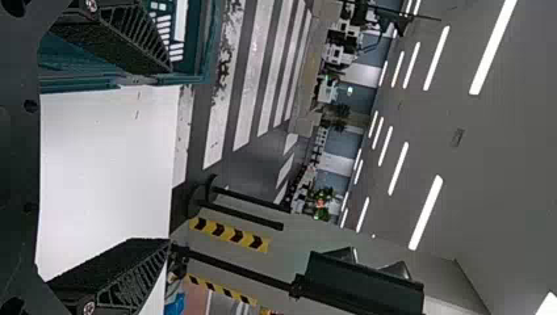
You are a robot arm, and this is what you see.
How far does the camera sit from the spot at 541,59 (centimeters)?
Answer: 252.3 centimeters
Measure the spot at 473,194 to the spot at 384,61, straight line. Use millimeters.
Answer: 11916 millimeters
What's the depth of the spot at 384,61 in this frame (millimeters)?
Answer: 13463 millimeters
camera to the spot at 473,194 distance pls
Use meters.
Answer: 3.021 meters
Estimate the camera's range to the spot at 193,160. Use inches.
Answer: 99.1 inches
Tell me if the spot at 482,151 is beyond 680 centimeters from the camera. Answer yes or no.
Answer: no
